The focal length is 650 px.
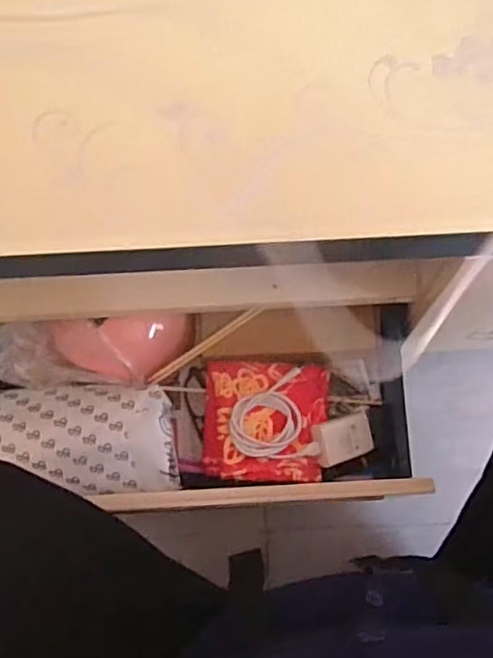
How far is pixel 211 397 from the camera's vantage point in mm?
672

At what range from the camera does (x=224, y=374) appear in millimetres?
671

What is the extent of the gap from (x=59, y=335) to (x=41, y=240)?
0.610 feet

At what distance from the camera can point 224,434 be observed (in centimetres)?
65.5

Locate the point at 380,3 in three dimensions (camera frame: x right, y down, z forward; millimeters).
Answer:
(97, -228, 497)

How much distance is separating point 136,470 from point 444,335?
37.8 centimetres

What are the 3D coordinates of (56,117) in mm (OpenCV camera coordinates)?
(-130, -142, 477)

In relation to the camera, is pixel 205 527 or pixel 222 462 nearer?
pixel 222 462

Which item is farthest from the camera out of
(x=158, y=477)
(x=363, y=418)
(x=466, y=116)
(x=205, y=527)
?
(x=205, y=527)

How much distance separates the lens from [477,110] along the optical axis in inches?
19.55

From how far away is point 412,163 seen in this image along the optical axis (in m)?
0.505

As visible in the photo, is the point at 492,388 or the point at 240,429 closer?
the point at 240,429

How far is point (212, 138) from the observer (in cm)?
49.8

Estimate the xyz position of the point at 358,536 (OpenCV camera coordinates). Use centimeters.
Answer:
(13.8, 25.5, 76.8)

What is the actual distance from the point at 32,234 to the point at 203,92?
6.27 inches

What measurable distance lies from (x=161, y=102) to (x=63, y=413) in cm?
30.7

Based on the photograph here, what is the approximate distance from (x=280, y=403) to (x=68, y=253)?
274 mm

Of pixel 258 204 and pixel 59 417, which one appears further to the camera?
pixel 59 417

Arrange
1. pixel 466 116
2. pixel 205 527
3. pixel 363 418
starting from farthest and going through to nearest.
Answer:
pixel 205 527 → pixel 363 418 → pixel 466 116

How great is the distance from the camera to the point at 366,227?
51.9 centimetres

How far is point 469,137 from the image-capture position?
19.66 inches

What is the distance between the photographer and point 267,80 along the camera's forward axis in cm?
49.3

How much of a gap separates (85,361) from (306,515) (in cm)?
32.4
